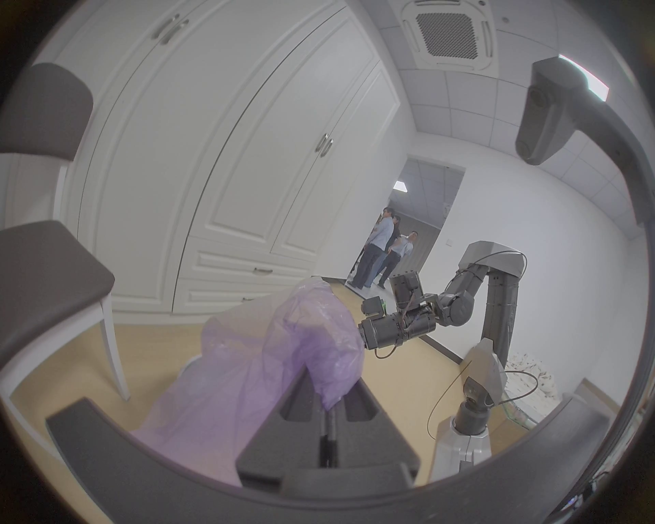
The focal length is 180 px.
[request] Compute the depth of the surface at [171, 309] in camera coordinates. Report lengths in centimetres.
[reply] The distance from the camera to the surface at [171, 309] is 59.6 centimetres.
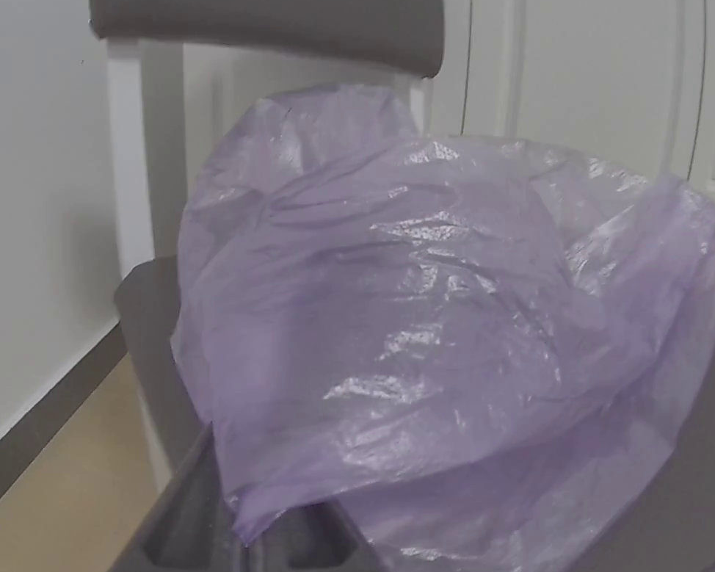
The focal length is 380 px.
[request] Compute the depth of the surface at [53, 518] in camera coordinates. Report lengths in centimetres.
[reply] The distance from the camera to the surface at [53, 518] is 40.5 centimetres.
